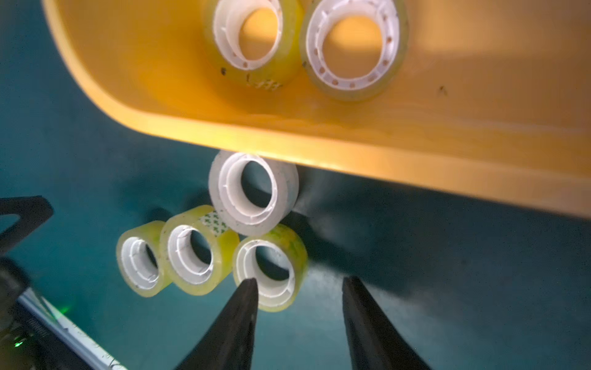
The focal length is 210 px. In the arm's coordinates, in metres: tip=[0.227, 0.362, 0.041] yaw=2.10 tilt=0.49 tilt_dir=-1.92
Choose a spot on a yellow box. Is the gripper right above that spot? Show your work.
Yellow box: pixel (477, 124)
Spot straight below the gripper: (304, 280)
Offset right in the picture ≈ 0.072 m
Offset up in the picture ≈ 0.074 m
Picture right, in the arm's axes = (cos(yaw), sin(yaw)) = (cos(2.10), sin(2.10)) = (-0.505, 0.863)
Picture up, in the arm's axes = (-sin(yaw), cos(yaw)) = (-0.863, -0.505)
Move = offset right × picture right + offset up × picture up = 0.072 × (-0.505, 0.863) + 0.074 × (-0.863, -0.505) = (-0.100, 0.025) m
New position = tip + move = (0.227, 0.362) + (-0.100, 0.025) = (0.127, 0.387) m
Distance to move = √((-0.100)² + 0.025²) = 0.103 m
Lined up (within 0.02 m)? 0.103 ≥ 0.02, so no
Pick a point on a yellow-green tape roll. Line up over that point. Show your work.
Yellow-green tape roll: pixel (146, 278)
Spot straight below the gripper: (304, 280)
Offset right in the picture ≈ -0.116 m
Offset up in the picture ≈ -0.019 m
Picture right, in the arm's axes = (cos(yaw), sin(yaw)) = (cos(2.10), sin(2.10)) = (-0.505, 0.863)
Picture up, in the arm's axes = (-sin(yaw), cos(yaw)) = (-0.863, -0.505)
Move = offset right × picture right + offset up × picture up = -0.116 × (-0.505, 0.863) + (-0.019) × (-0.863, -0.505) = (0.075, -0.091) m
New position = tip + move = (0.227, 0.362) + (0.075, -0.091) = (0.302, 0.271) m
Distance to move = √(0.075² + (-0.091)²) = 0.118 m
Lined up to begin with (within 0.02 m)? 0.118 ≥ 0.02, so no
